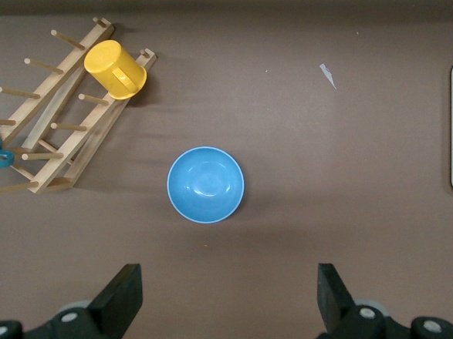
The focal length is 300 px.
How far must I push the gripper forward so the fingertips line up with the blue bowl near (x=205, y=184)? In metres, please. 0.391
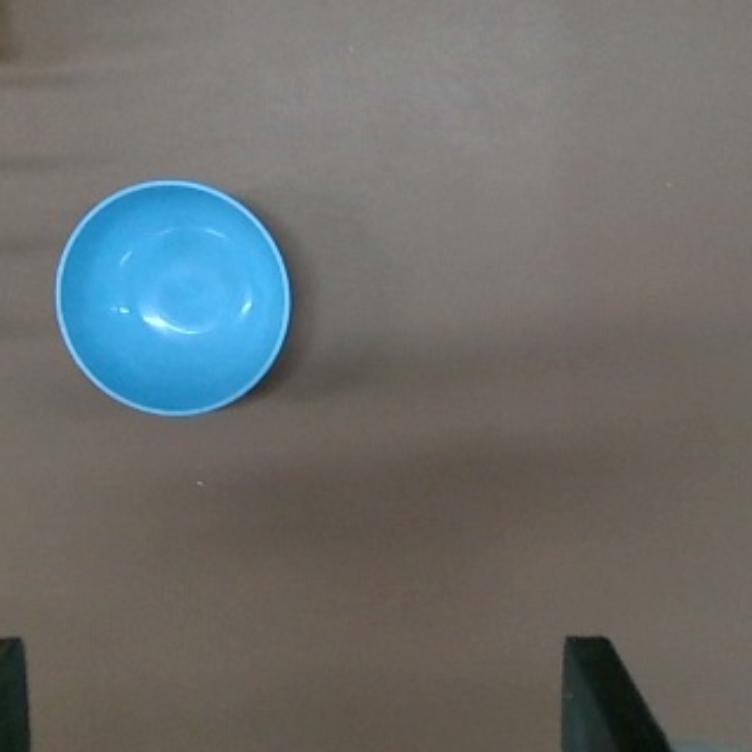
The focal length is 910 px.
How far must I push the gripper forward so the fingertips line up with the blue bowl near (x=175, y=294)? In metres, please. 0.393
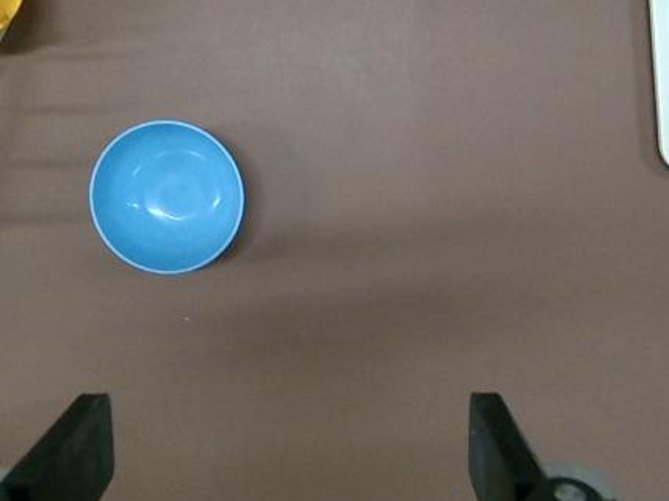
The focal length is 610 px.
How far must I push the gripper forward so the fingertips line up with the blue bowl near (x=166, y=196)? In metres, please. 0.400
